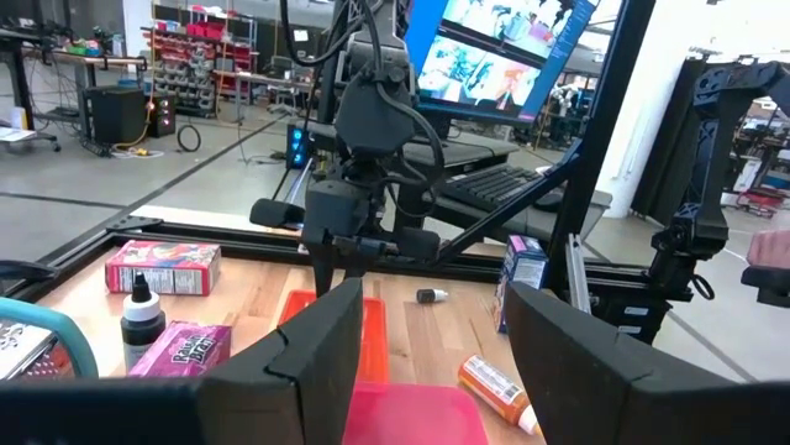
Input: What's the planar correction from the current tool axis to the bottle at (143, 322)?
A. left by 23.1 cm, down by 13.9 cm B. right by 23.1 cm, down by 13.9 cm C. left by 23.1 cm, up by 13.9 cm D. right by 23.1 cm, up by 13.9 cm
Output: A. left by 23.1 cm, down by 13.9 cm
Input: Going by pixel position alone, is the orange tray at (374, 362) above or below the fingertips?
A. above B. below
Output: B. below
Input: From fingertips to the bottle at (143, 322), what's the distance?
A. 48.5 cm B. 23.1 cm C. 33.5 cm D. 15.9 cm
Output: C. 33.5 cm
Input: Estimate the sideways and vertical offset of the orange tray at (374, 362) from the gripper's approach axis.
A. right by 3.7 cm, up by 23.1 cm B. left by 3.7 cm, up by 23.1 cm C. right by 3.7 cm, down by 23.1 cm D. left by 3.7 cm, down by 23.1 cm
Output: D. left by 3.7 cm, down by 23.1 cm
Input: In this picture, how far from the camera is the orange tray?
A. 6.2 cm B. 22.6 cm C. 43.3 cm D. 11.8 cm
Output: C. 43.3 cm
